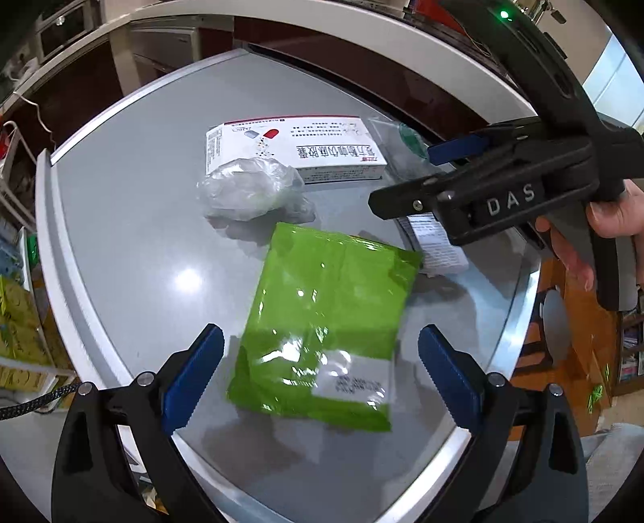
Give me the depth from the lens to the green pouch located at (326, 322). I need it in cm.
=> about 12.3 centimetres
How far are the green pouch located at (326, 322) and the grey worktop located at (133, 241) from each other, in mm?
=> about 150 millimetres
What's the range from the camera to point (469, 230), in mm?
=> about 90 millimetres
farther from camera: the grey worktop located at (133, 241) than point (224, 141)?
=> no
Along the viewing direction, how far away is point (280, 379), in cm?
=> about 11.2 centimetres
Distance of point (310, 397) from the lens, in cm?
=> about 10.8 centimetres
